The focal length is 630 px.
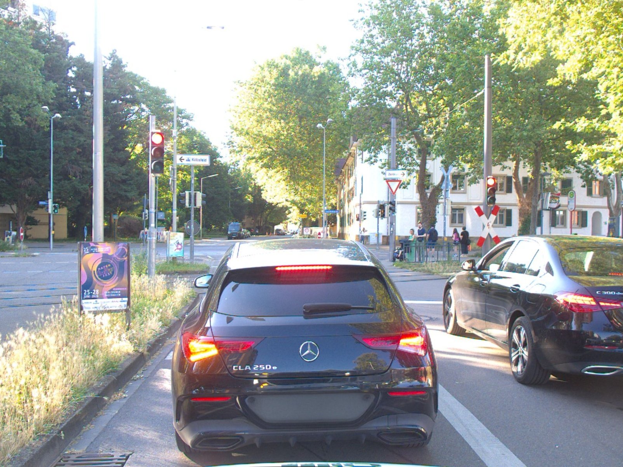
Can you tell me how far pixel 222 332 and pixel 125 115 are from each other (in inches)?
2358

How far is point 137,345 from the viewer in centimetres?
755

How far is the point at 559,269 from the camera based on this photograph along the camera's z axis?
6.14 meters

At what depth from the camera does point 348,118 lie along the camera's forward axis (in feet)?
147

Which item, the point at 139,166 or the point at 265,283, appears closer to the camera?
the point at 265,283

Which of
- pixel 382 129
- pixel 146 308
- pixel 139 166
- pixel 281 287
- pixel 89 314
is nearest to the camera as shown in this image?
pixel 281 287

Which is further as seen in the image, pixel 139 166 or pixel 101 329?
pixel 139 166

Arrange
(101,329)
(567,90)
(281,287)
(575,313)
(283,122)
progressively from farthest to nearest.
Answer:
(283,122) > (567,90) > (101,329) > (575,313) > (281,287)

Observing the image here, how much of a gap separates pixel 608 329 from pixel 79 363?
4.63 m

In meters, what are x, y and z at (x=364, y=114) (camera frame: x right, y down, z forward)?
(3.75, -8.11, 44.83)

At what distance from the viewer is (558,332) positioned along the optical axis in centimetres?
561

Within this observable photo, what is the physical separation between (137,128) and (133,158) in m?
10.4

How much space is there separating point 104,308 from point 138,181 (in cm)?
5544

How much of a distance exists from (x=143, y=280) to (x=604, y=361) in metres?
9.38

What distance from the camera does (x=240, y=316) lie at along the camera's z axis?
146 inches

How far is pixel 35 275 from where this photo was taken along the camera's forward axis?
2013cm

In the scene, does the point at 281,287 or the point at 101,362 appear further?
the point at 101,362

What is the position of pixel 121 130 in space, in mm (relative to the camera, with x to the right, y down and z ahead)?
(-19515, -10086, 63973)

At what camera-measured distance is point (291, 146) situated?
6260cm

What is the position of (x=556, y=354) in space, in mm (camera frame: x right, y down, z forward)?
(2211, 1042, 5742)

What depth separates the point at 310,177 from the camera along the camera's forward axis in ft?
220

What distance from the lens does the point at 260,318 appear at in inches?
147

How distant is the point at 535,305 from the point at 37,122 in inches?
1821
